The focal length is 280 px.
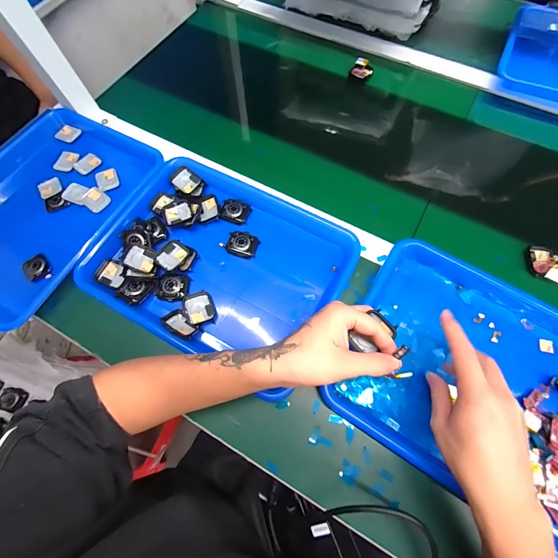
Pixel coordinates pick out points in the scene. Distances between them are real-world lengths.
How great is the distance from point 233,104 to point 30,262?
2.201 feet

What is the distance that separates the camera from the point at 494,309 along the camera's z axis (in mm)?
370

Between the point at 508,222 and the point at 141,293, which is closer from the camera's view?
the point at 141,293

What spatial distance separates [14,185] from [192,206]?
32.9cm

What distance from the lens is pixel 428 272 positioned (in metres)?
0.39

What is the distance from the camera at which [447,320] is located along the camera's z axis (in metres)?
0.29

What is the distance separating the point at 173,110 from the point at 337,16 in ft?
1.34

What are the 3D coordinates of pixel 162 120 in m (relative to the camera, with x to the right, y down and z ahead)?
(-0.262, -0.355, 0.624)

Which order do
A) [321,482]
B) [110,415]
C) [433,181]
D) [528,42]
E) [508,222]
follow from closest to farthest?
[110,415], [321,482], [528,42], [433,181], [508,222]

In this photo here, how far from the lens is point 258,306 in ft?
1.25

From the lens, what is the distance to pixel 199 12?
25.22 inches

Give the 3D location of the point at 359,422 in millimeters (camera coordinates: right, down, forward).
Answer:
(96, 170, 330)

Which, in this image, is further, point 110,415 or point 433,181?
point 433,181

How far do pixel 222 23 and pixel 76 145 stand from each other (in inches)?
18.23

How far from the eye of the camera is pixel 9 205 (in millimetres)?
482

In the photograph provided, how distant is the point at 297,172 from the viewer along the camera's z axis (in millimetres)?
659

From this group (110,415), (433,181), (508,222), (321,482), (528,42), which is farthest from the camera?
(508,222)

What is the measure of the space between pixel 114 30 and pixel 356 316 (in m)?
1.25

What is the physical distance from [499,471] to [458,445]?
0.099 ft

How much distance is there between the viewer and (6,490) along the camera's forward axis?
21.1cm

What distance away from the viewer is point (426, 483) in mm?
332

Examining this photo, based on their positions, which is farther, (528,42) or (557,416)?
(528,42)

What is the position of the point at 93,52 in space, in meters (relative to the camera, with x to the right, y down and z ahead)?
(-0.597, -0.730, 0.898)
